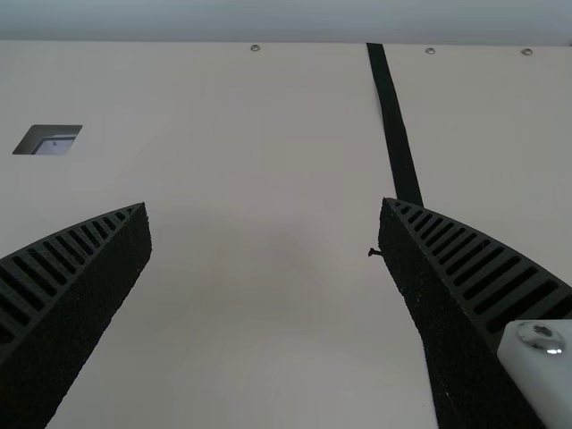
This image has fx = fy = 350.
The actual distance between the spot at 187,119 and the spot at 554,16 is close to 55.6 cm.
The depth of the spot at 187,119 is 42.0 cm.
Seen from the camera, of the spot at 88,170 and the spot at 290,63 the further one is the spot at 290,63.
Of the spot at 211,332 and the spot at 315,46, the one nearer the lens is the spot at 211,332.
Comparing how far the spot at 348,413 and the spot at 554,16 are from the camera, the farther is the spot at 554,16.
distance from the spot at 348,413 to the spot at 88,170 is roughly 33.8 cm
